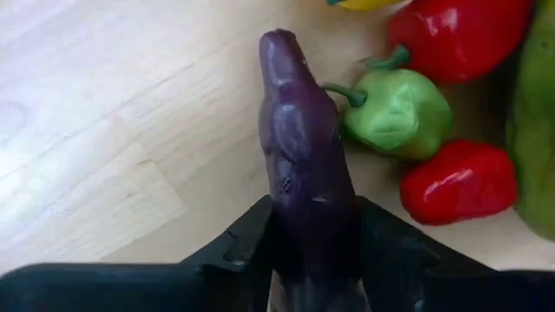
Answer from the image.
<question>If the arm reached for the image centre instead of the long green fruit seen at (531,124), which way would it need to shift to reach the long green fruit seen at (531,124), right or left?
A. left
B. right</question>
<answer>B</answer>
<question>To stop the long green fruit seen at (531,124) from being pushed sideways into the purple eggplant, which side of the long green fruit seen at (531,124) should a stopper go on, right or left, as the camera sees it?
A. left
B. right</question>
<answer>A</answer>
